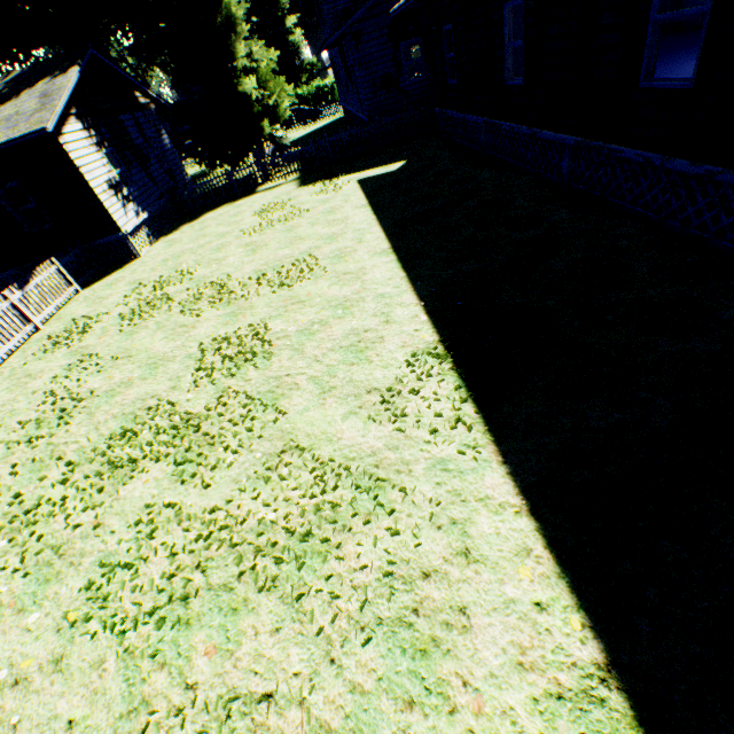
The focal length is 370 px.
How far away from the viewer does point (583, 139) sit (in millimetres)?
7473

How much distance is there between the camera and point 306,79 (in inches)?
1935

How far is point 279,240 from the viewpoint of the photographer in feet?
37.6

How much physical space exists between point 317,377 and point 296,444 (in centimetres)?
127

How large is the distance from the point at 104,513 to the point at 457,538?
4.49m

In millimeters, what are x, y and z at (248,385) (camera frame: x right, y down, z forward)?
(-1961, 313, 6062)

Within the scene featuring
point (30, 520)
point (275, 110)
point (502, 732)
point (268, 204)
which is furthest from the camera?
point (275, 110)

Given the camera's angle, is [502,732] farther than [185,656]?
No

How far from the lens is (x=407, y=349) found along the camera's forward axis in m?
5.66

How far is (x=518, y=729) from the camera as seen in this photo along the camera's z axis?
7.81 feet

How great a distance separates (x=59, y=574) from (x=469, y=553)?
466 cm

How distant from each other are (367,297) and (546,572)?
540 centimetres

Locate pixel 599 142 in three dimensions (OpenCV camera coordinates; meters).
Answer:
(4.47, -4.32, 7.07)

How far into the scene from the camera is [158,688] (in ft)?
10.2

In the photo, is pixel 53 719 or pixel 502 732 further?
pixel 53 719

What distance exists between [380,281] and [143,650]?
21.3 feet

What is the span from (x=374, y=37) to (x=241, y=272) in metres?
14.5

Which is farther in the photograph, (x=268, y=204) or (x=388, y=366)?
(x=268, y=204)

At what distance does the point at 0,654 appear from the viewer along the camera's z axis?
372 centimetres

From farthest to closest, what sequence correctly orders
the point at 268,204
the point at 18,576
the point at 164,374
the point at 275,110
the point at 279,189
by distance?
the point at 275,110
the point at 279,189
the point at 268,204
the point at 164,374
the point at 18,576

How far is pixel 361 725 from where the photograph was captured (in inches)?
102

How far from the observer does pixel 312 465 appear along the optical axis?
4.46 metres

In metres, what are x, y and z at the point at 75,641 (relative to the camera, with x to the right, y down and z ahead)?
(-2.87, 2.70, 3.61)
